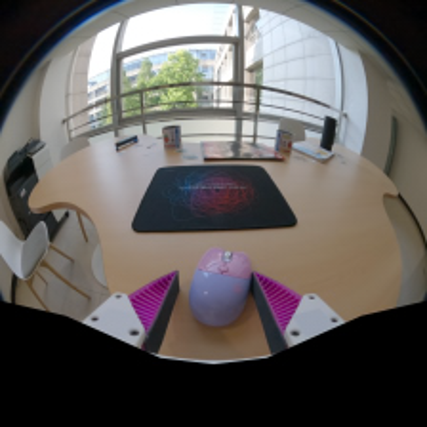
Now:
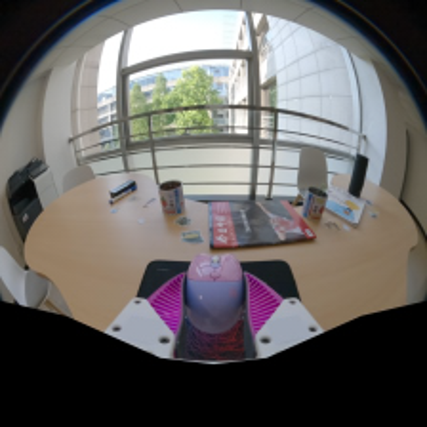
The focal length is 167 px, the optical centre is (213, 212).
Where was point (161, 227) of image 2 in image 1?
[164, 155]
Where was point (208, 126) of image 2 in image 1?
[196, 101]
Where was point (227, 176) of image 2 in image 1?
hidden
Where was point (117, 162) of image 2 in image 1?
[109, 136]
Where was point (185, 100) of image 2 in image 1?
[175, 78]
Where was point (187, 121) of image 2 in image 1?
[176, 96]
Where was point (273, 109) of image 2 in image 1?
[256, 86]
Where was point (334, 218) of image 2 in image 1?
[302, 155]
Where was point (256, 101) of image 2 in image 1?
[240, 79]
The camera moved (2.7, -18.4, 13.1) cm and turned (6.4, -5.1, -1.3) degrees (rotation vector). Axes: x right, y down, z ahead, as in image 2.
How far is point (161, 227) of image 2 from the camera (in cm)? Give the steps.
Same point in image 1: (164, 155)
Lens distortion: too large to triangulate
Estimated depth ≈ 44.4 cm
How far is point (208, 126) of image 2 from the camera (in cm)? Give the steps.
Same point in image 1: (196, 101)
Lens distortion: too large to triangulate
Estimated depth ≈ 155.2 cm
